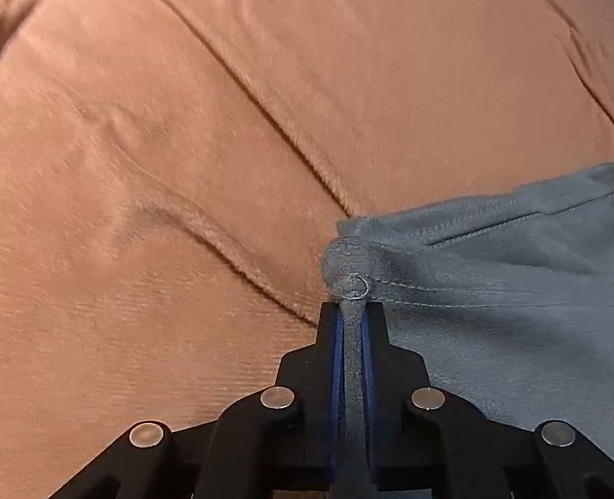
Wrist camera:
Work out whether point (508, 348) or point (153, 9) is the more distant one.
point (153, 9)
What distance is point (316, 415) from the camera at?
approximately 3.1 inches
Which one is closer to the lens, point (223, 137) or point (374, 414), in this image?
point (374, 414)
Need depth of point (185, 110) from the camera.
approximately 6.7 inches
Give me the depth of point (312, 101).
approximately 7.2 inches
